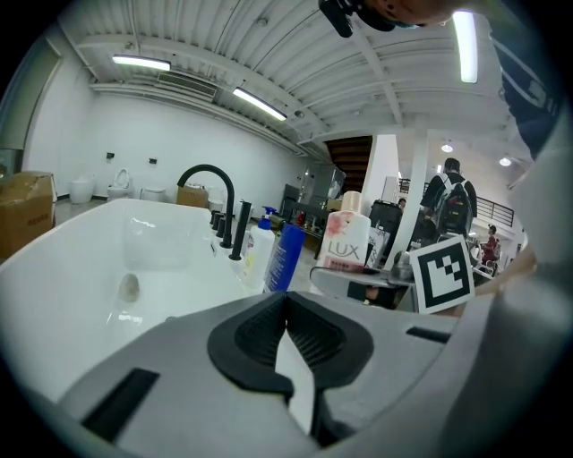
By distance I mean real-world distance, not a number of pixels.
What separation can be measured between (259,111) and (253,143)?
3.018 ft

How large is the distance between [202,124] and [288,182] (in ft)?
10.239

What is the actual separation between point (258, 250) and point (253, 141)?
161.60 inches

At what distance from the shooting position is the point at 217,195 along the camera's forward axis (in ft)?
10.165

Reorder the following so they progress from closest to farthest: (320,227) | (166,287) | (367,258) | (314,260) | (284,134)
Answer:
1. (166,287)
2. (367,258)
3. (314,260)
4. (320,227)
5. (284,134)

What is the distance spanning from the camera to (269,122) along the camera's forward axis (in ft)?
10.319

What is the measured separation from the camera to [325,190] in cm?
302.7

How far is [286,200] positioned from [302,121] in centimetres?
246.0

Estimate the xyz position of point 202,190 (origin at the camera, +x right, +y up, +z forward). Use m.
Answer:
(-1.762, 0.787, 2.543)

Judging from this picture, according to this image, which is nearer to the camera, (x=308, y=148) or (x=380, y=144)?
(x=380, y=144)

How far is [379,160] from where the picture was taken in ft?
7.611

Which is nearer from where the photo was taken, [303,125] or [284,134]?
[303,125]

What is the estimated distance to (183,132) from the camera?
7.638ft

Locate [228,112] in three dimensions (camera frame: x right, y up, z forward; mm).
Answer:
(-1296, 2610, 2368)

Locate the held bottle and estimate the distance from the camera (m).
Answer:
(346, 241), 0.174 m

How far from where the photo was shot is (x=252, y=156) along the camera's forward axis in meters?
3.565

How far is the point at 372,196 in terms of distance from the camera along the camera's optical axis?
8.206ft

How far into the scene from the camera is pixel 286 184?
4.460 metres
